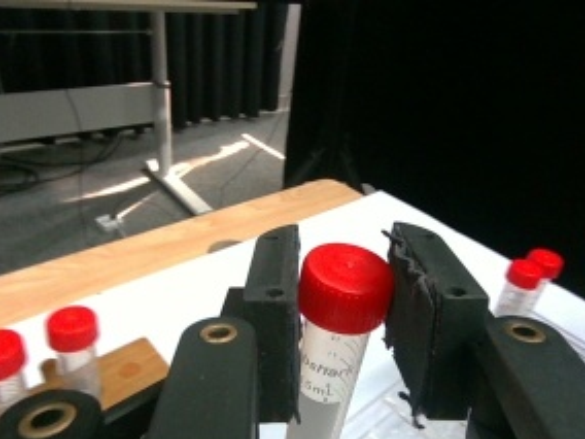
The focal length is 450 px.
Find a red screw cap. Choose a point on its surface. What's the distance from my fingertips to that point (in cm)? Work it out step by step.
Where the fingertips would meet: at (344, 273), depth ≈ 11.2 cm
Red screw cap: at (71, 324), depth ≈ 19.3 cm
Forward = object depth - fingertip depth = 19.3 - 11.2 = 8.1 cm
Right of the fingertips ≈ -11.1 cm
Down from the fingertips ≈ 2.7 cm
Distance = sqrt(forward^2 + right^2 + down^2) = sqrt(8.1^2 + (-11.1)^2 + 2.7^2) = 14.0 cm
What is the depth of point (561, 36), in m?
0.973
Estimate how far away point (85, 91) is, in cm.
151.0
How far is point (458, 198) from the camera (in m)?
1.301
